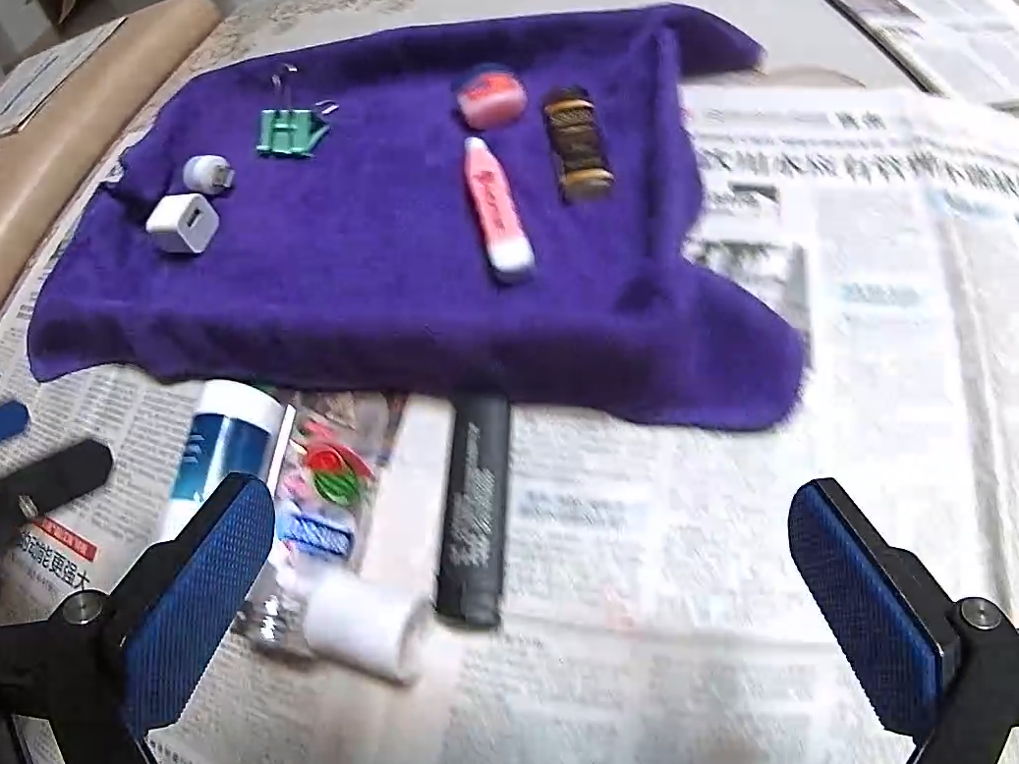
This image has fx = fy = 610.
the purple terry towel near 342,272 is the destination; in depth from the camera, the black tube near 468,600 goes farther
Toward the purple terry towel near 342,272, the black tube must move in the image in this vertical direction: up.
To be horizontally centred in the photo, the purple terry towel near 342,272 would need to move right.
